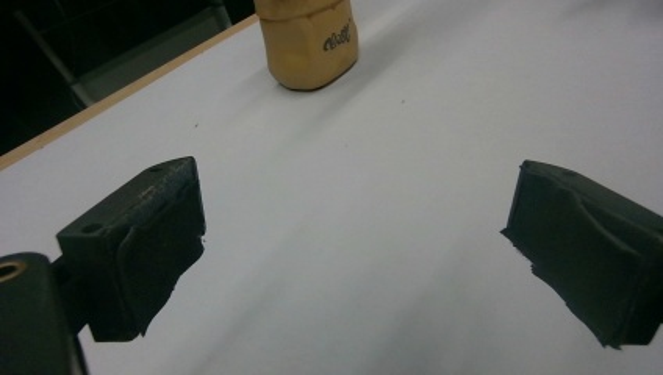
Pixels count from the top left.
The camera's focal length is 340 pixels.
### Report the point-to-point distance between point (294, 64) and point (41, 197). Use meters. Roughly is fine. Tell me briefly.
Roughly 0.23m in a straight line.

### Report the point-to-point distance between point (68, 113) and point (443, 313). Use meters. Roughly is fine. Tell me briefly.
Roughly 1.68m in a straight line.

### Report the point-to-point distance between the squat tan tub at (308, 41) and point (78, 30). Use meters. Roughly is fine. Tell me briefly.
Roughly 1.55m in a straight line.

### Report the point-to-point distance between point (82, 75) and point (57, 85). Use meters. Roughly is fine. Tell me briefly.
Roughly 0.11m in a straight line.

